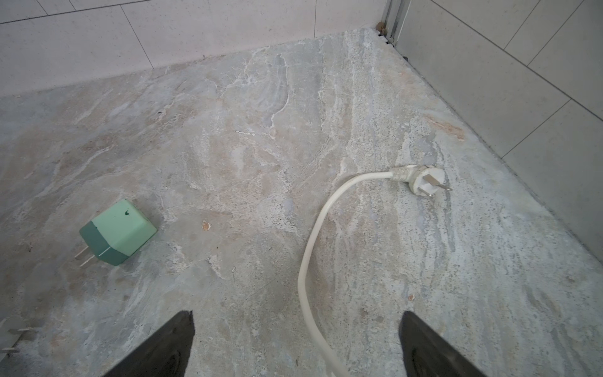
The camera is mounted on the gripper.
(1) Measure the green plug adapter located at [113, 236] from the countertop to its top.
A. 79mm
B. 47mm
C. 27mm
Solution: C
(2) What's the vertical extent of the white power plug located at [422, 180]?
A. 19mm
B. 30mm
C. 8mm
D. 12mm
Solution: B
